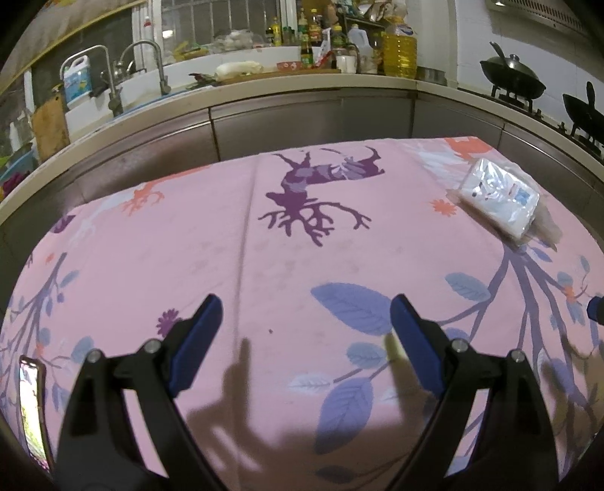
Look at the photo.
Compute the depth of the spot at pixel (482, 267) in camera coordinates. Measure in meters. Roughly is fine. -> 0.17 m
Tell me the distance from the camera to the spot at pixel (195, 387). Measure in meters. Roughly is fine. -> 0.12 m
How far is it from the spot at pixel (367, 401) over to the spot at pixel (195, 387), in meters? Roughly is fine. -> 0.11 m
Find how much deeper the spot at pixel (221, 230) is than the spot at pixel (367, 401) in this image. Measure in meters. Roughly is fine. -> 0.12 m
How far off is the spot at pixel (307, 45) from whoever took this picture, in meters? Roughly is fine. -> 0.84 m
